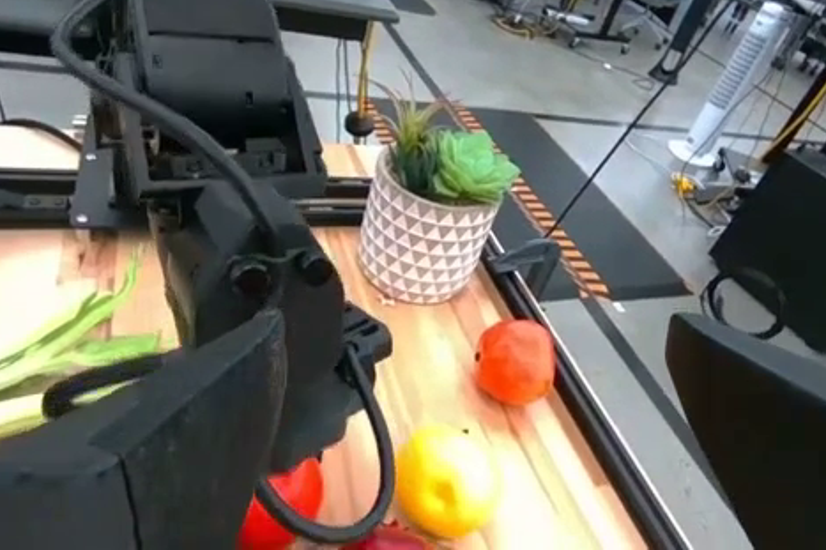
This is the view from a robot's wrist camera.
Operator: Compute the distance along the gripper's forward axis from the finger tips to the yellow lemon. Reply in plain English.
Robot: 0.214 meters in the pointing direction.
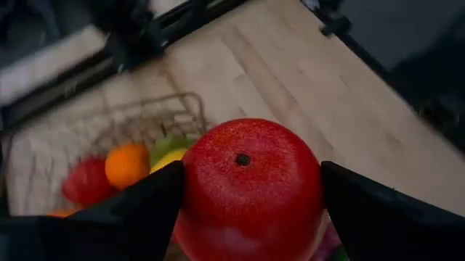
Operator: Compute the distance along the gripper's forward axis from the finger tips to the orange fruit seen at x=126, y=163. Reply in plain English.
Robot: 0.211 meters in the pointing direction.
